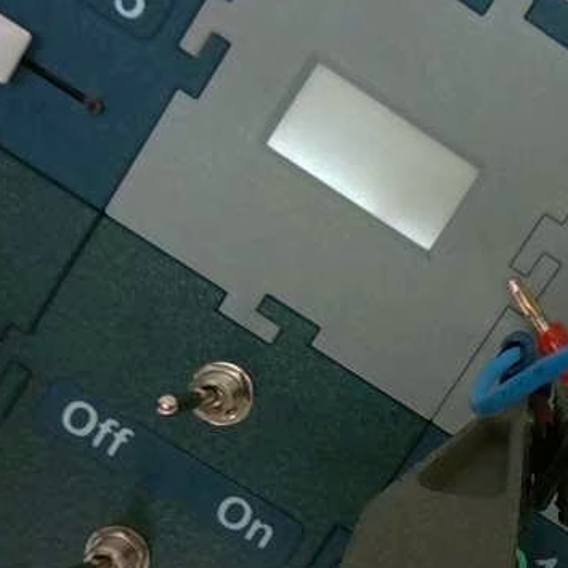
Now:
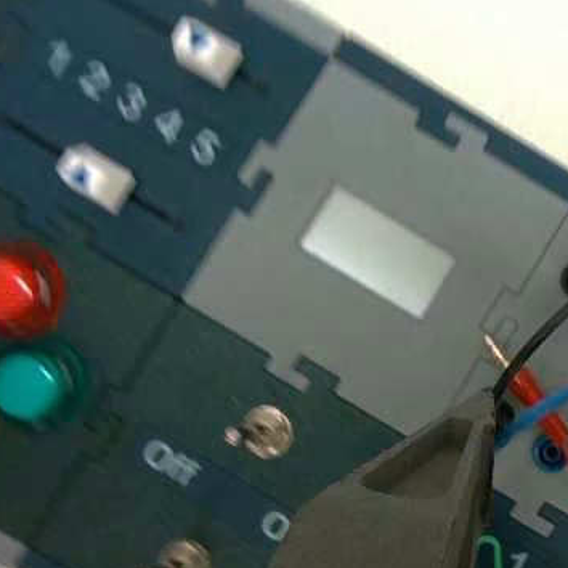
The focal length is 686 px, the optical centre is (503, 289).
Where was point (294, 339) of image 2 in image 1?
[257, 272]
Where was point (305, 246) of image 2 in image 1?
[274, 145]
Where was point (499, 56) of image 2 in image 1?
out of view
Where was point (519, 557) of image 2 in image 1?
[547, 563]
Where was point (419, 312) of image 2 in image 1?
[428, 241]
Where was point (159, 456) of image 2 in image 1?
[79, 419]
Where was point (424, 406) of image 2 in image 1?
[431, 370]
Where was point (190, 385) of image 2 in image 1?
[118, 329]
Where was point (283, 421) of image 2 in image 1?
[242, 380]
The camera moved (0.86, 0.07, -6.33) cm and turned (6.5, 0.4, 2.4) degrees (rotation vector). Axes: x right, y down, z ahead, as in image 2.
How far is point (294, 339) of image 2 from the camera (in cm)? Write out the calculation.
Match in image 1: (257, 272)
Lens distortion: small
Corrected for the turn = (257, 272) rotated by (-6.5, -0.4, -2.4) degrees = (252, 361)
Shift in x = 252 − 294 = -42 px
Pixels from centre = 252 − 503 = -251 px
Depth = (focal length × move right − pixels from centre × move ahead) ÷ shift = (686 × 0.86 − (-251) × (-6.33)) ÷ (-42) = (589.96 − 1588.83) ÷ (-42) = -998.87 ÷ (-42) = 23.8 cm
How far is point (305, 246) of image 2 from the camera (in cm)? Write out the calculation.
Match in image 1: (274, 145)
Lens distortion: small
Corrected for the turn = (274, 145) rotated by (-6.5, -0.4, -2.4) degrees = (268, 234)
Shift in x = 268 − 305 = -37 px
Pixels from centre = 268 − 503 = -235 px
Depth = (focal length × move right − pixels from centre × move ahead) ÷ shift = (686 × 0.86 − (-235) × (-6.33)) ÷ (-37) = (589.96 − 1487.55) ÷ (-37) = -897.59 ÷ (-37) = 24.3 cm
